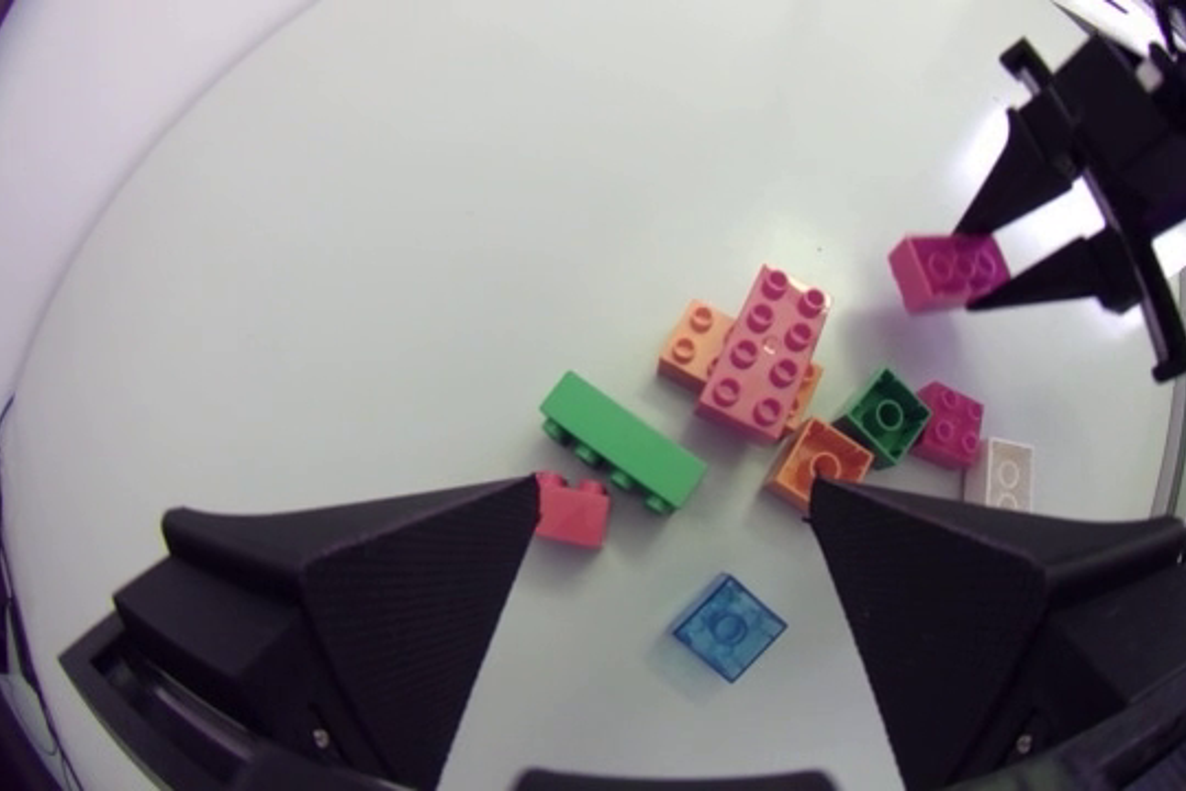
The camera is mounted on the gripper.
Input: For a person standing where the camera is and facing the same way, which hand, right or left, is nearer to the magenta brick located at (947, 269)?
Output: right
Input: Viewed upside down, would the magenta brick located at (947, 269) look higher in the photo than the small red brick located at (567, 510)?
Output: no
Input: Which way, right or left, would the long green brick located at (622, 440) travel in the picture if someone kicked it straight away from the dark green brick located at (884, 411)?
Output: left
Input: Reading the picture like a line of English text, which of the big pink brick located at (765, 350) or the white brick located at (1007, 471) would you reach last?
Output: the white brick
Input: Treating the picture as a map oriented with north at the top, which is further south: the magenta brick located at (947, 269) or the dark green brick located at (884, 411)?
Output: the dark green brick
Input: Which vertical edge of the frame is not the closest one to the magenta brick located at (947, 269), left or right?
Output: left
